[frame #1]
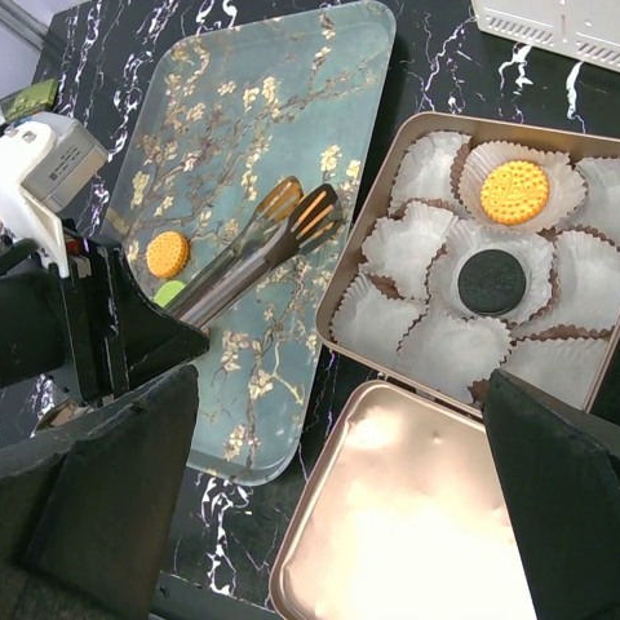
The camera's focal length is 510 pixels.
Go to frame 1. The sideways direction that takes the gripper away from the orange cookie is left.
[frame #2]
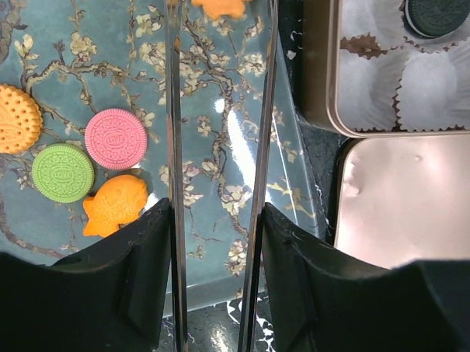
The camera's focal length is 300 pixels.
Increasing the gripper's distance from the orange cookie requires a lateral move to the right.
